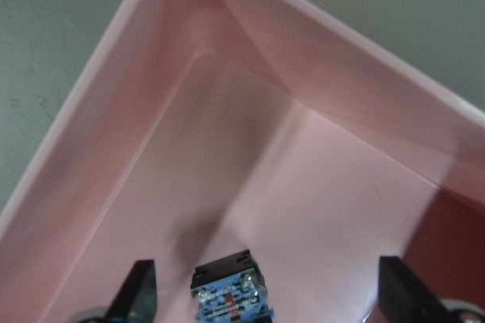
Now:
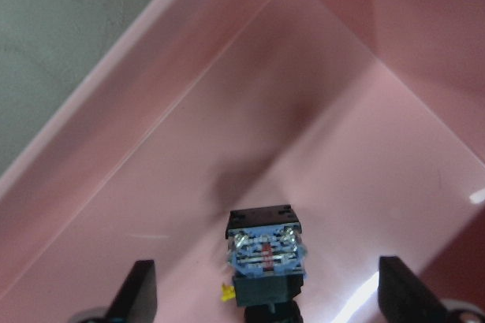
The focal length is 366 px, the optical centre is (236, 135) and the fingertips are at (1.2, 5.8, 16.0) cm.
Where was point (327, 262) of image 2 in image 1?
[296, 295]
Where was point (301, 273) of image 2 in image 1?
[267, 314]
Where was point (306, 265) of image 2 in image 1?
[273, 304]
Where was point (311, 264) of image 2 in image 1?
[280, 301]
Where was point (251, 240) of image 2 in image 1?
[213, 295]
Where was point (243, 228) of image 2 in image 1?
[204, 285]
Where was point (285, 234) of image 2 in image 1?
[243, 281]
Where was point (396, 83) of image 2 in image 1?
[320, 119]
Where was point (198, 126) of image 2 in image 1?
[149, 194]
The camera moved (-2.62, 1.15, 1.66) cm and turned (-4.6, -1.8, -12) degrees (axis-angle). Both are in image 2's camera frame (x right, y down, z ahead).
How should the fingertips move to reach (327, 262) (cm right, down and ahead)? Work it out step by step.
In image 1: (296, 295)
Lens distortion: small
With the camera's turn undone = (296, 295) rotated by (4.6, 1.8, 12) degrees = (275, 272)
Parallax in x = 275 - 327 = -52 px
Pixels from centre = 275 - 236 = 39 px
Depth = (focal length * move right - pixels from centre * move ahead) / parallax = (366 * (-2.62) - 39 * 1.66) / (-52) = (-958.92 - 64.74) / (-52) = -1023.66 / (-52) = 19.7 cm
Right of the camera = (x - centre x) * depth / focal length = (327 - 236) * 19.7 / 366 = 4.9 cm
Down from the camera = (y - centre y) * depth / focal length = (262 - 135) * 19.7 / 366 = 6.8 cm
Offset = (right, down, depth) - fingertips = (4.9, 6.8, 19.7) - (1.2, 5.8, 16.0) = (3.7, 1.0, 3.7) cm
Between the fingers? no
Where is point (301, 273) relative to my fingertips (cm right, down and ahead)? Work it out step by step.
In image 1: (267, 314)
Lens distortion: small
With the camera's turn undone = (267, 314) rotated by (4.6, 1.8, 12) degrees = (244, 283)
Parallax in x = 244 - 301 = -57 px
Pixels from centre = 244 - 236 = 8 px
Depth = (focal length * move right - pixels from centre * move ahead) / parallax = (366 * (-2.62) - 8 * 1.66) / (-57) = (-958.92 - 13.28) / (-57) = -972.2 / (-57) = 17.1 cm
Right of the camera = (x - centre x) * depth / focal length = (301 - 236) * 17.1 / 366 = 3.0 cm
Down from the camera = (y - centre y) * depth / focal length = (273 - 135) * 17.1 / 366 = 6.4 cm
Offset = (right, down, depth) - fingertips = (3.0, 6.4, 17.1) - (1.2, 5.8, 16.0) = (1.8, 0.6, 1.1) cm
Between the fingers? maybe
